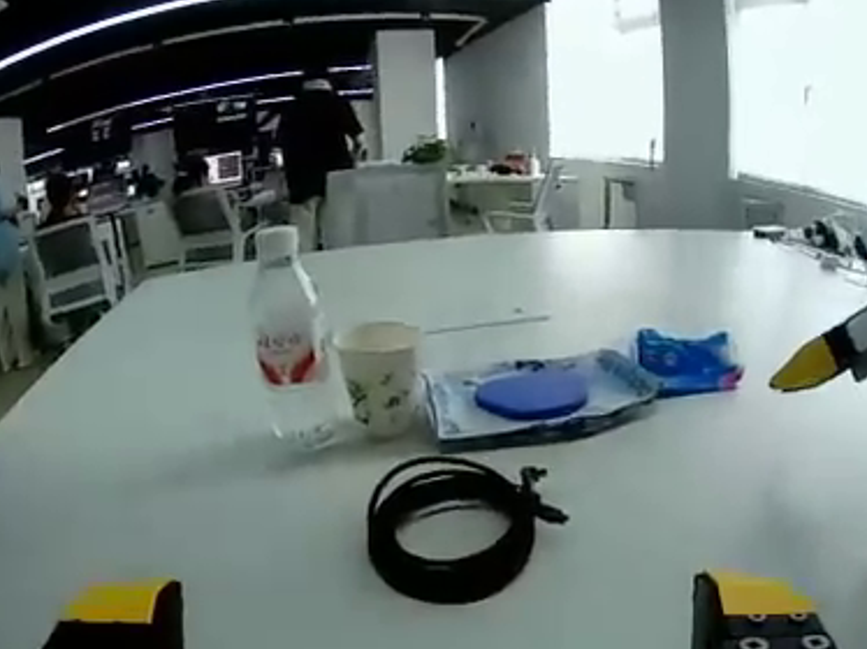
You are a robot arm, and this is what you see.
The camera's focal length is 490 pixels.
the white paper cup at (376, 376) overall length: 96 mm
true width of the white paper cup at (376, 376): 56 mm
camera proximity the red label at (288, 346) vs the blue plastic packet at (685, 360): The red label
distant one of the white paper cup at (376, 376), the blue disc at (532, 395): The blue disc
distance between the blue plastic packet at (685, 360) and the red label at (288, 346): 393 mm
